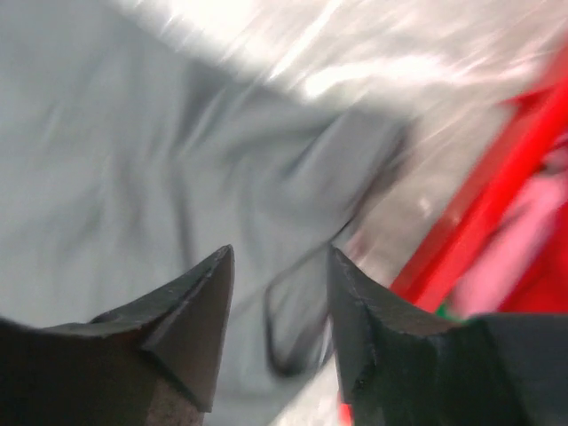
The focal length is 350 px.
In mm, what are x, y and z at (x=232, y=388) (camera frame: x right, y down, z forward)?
(-48, 145, 285)

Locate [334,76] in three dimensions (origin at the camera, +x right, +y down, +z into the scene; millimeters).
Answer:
(30, -93, 241)

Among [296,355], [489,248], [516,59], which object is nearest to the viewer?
[489,248]

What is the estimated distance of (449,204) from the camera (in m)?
0.244

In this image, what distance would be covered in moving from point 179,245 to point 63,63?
0.153 metres

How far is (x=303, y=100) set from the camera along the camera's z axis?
0.801ft

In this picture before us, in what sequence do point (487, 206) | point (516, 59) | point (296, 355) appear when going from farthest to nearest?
point (296, 355) > point (516, 59) > point (487, 206)

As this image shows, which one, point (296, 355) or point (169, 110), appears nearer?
point (169, 110)

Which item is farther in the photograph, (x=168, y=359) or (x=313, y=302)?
(x=313, y=302)

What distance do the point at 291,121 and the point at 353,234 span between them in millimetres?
94

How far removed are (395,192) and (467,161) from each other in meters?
0.055

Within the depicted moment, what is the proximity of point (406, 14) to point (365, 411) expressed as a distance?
0.242 metres

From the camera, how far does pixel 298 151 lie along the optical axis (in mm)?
251

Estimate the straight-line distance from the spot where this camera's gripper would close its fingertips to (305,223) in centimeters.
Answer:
11.0

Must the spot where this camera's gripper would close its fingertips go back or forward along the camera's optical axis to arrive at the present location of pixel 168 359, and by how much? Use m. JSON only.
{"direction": "back", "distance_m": 0.076}

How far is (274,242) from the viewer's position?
10.25 inches

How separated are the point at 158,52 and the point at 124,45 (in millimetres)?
24

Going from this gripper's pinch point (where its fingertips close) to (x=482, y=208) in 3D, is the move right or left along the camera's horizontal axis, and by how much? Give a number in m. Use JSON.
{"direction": "right", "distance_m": 0.103}

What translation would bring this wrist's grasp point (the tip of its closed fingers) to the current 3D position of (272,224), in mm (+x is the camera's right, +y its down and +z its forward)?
(-8, -9, 110)

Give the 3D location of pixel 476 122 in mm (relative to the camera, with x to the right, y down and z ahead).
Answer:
(129, -62, 242)

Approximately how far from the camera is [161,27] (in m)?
0.239

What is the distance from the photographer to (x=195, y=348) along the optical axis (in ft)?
0.305

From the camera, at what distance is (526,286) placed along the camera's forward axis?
0.612ft

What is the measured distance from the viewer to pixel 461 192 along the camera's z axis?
230mm

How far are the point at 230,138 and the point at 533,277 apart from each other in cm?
20.5

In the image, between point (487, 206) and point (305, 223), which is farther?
point (305, 223)

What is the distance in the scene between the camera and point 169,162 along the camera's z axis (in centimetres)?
25.5
